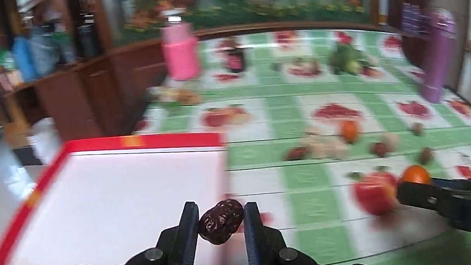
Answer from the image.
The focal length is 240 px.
Does the dark red date fall short of being as close to the camera as the orange near column 348, row 130?
A) yes
B) no
-> B) no
Would the orange near column 348, row 130 appear on the right or left if this photo were shown mirrored?
A) left
B) right
-> A) left
If a sheet slid horizontally across the camera's lens and covered the orange near column 348, row 130 before the dark red date, which side did it come in from, left or right?
A) left
B) right
-> B) right
If the camera's far clipping plane were pulled steadily inward, which of the dark red date or the orange near column 348, row 130 would get clipped first?
A) the orange
B) the dark red date
-> A) the orange
